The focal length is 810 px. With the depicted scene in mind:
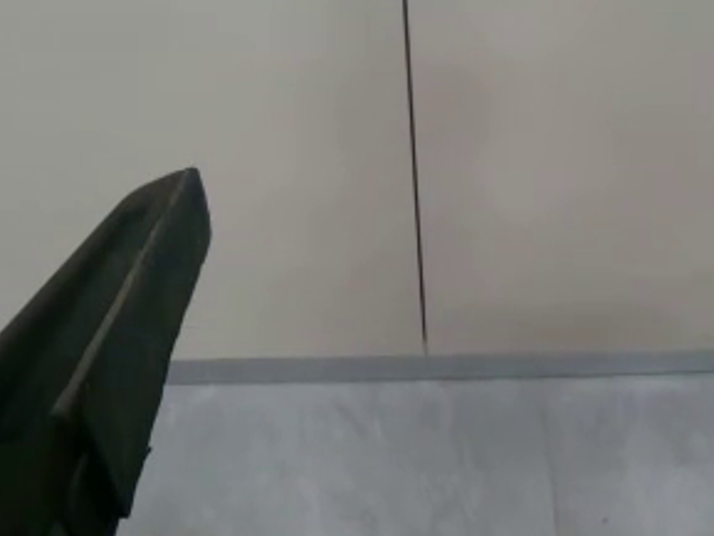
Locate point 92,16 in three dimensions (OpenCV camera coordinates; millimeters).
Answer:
(-164, -159, 519)

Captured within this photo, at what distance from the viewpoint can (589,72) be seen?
52.0 centimetres

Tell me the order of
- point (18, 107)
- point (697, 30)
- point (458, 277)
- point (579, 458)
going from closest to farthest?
1. point (697, 30)
2. point (18, 107)
3. point (458, 277)
4. point (579, 458)

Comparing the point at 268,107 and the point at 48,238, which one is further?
the point at 48,238

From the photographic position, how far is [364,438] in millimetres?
819

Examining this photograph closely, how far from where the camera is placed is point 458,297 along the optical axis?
69.0 cm

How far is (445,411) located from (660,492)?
8.83 inches

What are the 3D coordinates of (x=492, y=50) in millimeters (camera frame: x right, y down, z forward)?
(90, -143, 514)

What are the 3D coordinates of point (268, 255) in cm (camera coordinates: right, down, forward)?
(-6.9, -1.1, 66.7)

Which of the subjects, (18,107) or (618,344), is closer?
(18,107)

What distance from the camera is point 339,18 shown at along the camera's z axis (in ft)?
1.65

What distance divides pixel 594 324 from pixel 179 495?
425 millimetres

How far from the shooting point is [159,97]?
56.1 cm

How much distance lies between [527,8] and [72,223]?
38.6 cm

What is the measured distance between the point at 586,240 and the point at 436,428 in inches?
11.02

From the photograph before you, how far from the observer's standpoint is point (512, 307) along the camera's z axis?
2.296 ft

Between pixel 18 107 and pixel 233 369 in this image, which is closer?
pixel 18 107

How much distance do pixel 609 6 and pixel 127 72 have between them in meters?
0.32

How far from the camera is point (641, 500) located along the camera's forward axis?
0.75m

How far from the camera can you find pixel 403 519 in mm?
764

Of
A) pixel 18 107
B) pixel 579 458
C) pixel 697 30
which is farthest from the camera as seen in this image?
pixel 579 458

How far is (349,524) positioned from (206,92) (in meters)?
0.43

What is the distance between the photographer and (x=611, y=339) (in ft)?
2.38
